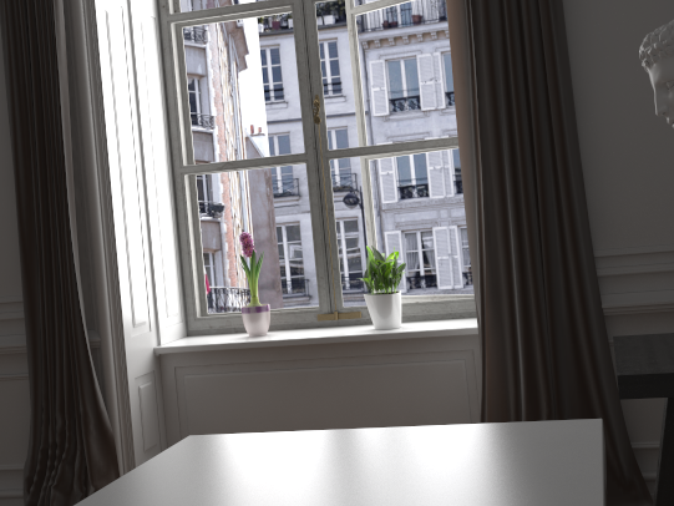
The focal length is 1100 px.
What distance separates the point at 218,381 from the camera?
4927 millimetres

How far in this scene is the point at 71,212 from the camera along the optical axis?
178 inches

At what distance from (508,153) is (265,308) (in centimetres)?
143

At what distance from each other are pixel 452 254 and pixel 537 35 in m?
3.87

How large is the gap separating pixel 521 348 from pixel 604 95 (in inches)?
39.3

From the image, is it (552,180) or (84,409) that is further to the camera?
(84,409)

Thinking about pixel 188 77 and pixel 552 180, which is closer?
pixel 552 180

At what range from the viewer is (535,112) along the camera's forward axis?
4055mm

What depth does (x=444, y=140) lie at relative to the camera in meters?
4.95

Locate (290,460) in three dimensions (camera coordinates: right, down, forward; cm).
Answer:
(-9, 40, 215)

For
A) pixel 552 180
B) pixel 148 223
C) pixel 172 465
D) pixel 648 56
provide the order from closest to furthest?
pixel 172 465
pixel 648 56
pixel 552 180
pixel 148 223

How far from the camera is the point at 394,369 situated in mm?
4741

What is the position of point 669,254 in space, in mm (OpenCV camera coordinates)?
(1230, 4, 4121)

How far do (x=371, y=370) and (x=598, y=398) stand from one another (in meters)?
1.06

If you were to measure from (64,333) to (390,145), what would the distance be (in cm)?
166

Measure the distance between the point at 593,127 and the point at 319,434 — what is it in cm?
222

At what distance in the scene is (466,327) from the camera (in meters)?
4.63

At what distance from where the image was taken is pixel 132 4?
4.94 m

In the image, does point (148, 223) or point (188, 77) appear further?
point (188, 77)

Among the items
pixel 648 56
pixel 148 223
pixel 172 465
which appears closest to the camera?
pixel 172 465

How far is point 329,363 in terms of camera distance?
4809 mm

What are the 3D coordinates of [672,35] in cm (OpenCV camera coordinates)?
(90, -58, 294)

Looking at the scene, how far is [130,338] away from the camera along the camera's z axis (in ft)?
15.4
